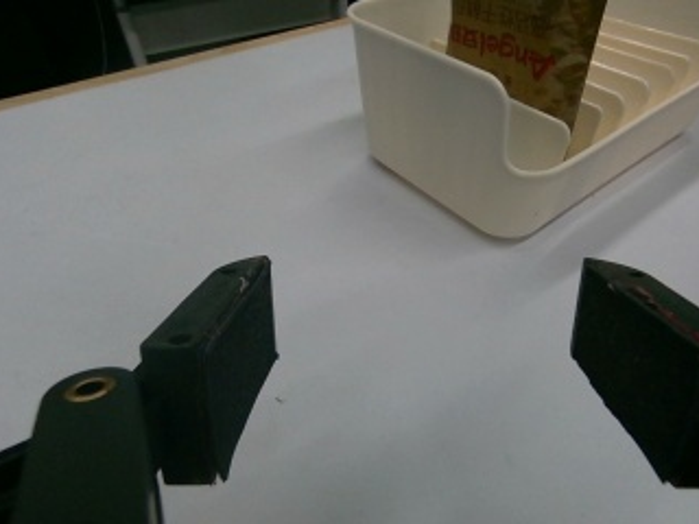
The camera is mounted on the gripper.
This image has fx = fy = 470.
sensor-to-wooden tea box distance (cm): No wooden tea box visible.
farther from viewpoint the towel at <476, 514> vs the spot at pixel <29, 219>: Not in frame.
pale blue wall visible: No.
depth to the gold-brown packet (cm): 23.0
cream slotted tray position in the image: <442, 132>
